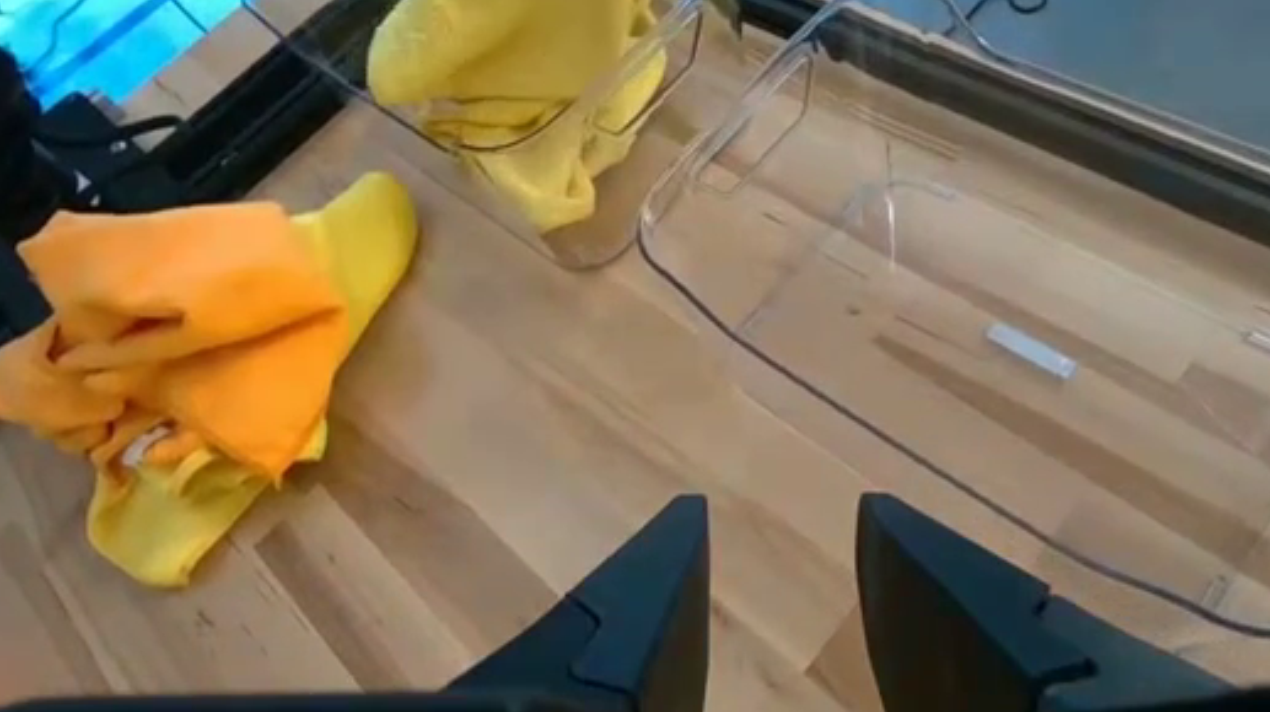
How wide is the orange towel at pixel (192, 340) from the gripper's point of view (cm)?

15.7 centimeters

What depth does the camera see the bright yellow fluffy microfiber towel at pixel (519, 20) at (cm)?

39.0 centimeters

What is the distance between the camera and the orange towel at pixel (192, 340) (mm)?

377 millimeters

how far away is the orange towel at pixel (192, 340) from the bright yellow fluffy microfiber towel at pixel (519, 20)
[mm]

220 millimeters

